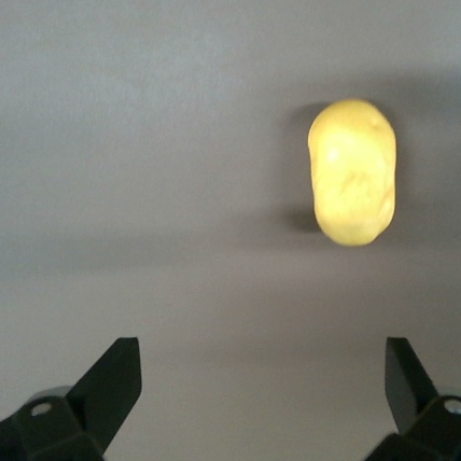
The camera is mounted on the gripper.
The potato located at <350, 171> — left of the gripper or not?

No

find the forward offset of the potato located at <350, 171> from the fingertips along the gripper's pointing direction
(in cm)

8.4

